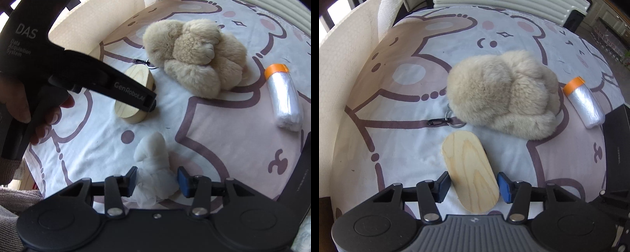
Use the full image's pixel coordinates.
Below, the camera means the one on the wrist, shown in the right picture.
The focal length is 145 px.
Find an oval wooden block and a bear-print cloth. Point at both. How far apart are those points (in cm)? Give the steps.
Oval wooden block: at (470, 172), depth ≈ 14.0 cm
Bear-print cloth: at (396, 145), depth ≈ 17.5 cm
Offset across the image ≈ 10.2 cm
Depth offset = 17.5 - 14.0 = 3.5 cm
Distance = sqrt(offset across the image^2 + depth offset^2) = sqrt(10.2^2 + 3.5^2) = 10.8 cm
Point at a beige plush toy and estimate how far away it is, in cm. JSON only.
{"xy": [504, 100], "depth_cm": 13.6}
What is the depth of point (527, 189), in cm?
8.8
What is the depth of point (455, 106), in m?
0.15
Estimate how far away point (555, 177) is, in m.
0.17
